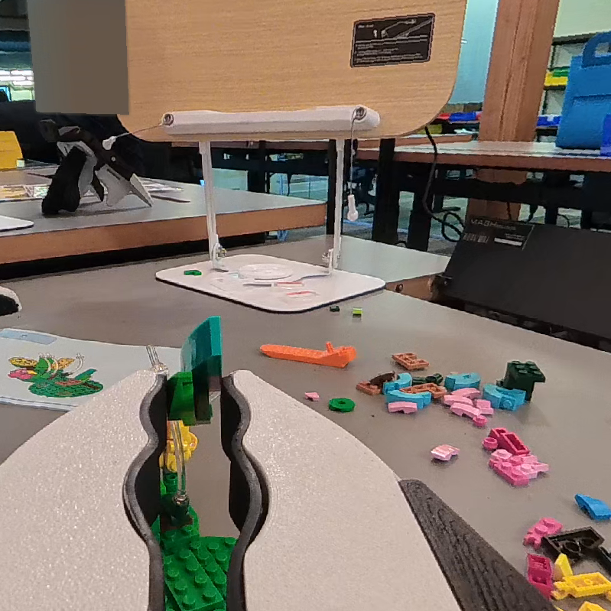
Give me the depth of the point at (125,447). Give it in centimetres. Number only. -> 9.6
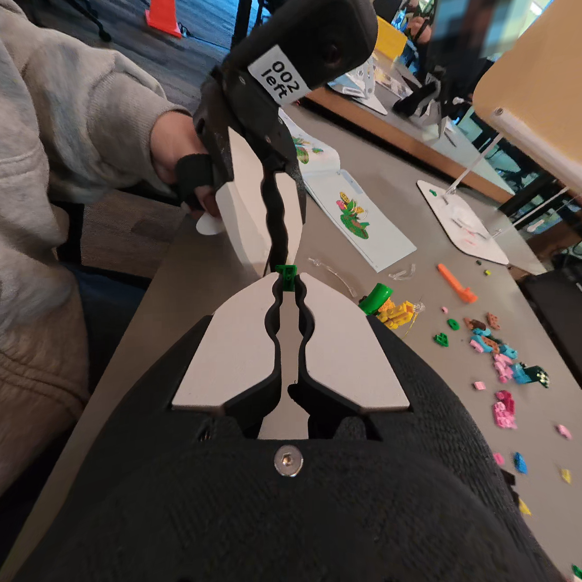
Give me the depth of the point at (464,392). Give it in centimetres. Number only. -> 26.4
